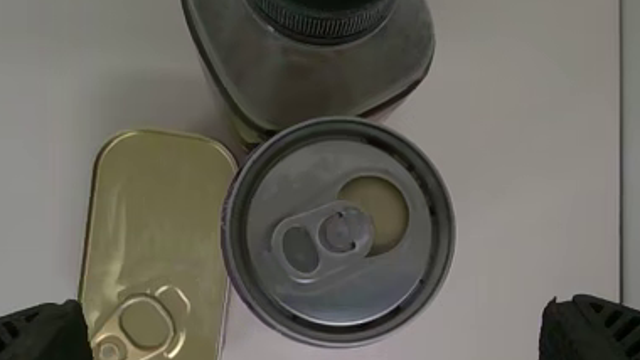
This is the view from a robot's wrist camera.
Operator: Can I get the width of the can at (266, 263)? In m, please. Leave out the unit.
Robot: 0.055
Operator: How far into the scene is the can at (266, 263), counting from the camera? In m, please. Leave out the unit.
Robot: 0.156
